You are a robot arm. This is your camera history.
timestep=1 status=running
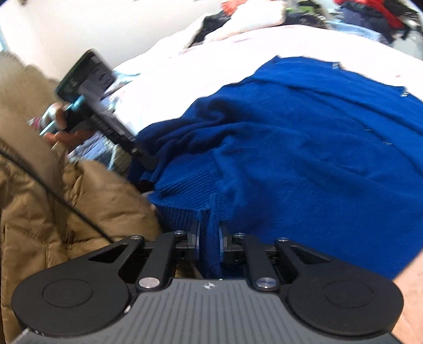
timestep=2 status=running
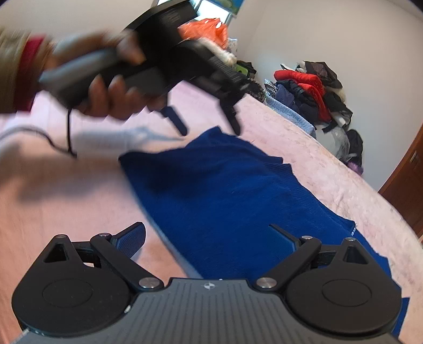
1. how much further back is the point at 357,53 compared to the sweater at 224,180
134.1 centimetres
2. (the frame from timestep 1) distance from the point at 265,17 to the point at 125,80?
82.0 centimetres
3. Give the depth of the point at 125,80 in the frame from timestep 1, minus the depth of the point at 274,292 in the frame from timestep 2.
88.4 centimetres
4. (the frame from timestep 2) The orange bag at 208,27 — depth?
106.2 centimetres
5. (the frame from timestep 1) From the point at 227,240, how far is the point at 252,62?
55.6 centimetres
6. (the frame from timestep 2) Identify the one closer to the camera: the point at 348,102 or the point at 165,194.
The point at 165,194
